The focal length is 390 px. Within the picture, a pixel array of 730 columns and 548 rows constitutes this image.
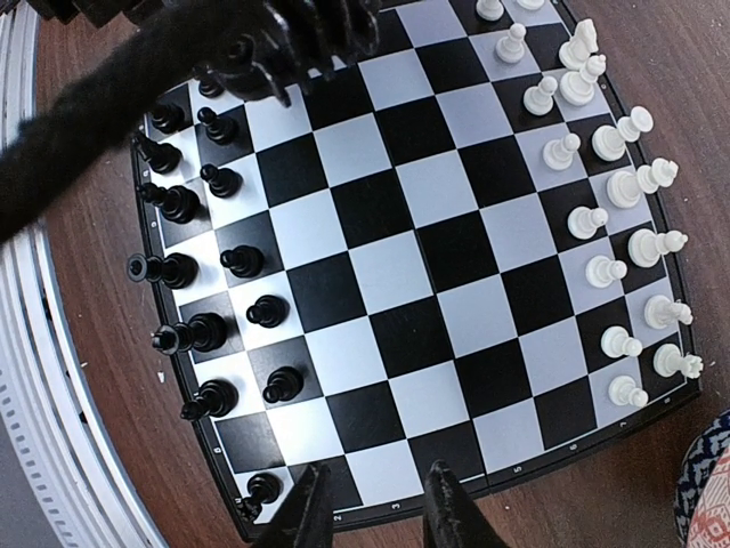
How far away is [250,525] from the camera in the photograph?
0.587ft

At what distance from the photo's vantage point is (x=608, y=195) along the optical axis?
17.1 centimetres

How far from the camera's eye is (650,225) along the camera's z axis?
0.17m

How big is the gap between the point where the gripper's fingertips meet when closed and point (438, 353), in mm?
89

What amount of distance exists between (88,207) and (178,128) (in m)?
0.09

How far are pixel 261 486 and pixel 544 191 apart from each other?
203 millimetres

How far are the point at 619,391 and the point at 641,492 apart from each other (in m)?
0.10

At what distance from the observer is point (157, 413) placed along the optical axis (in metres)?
0.20

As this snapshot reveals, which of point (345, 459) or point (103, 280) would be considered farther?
point (103, 280)

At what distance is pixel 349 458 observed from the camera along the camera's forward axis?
0.17 m

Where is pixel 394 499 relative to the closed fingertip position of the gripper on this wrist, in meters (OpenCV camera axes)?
(0.010, 0.061, 0.081)

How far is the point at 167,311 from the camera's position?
0.609ft

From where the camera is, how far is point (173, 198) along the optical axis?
0.18 metres

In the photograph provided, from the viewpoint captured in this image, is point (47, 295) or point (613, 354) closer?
point (613, 354)

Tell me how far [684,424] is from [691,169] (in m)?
0.16

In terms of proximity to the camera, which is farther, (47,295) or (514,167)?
(47,295)

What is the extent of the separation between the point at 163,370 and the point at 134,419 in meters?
0.04

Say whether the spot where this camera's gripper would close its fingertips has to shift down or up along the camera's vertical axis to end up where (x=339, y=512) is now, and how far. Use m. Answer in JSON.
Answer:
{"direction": "down", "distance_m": 0.071}

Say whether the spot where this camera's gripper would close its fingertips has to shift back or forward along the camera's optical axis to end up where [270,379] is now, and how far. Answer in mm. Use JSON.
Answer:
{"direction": "forward", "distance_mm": 81}

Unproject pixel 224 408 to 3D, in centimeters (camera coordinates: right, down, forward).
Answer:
(-7.2, 6.7, 17.3)

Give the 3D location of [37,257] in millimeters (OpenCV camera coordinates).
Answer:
(-251, -10, 216)

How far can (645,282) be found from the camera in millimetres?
168

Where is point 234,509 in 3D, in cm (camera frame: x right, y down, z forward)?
(-7.6, 13.3, 17.9)

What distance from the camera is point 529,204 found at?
175 millimetres

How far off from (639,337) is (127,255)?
0.973 ft
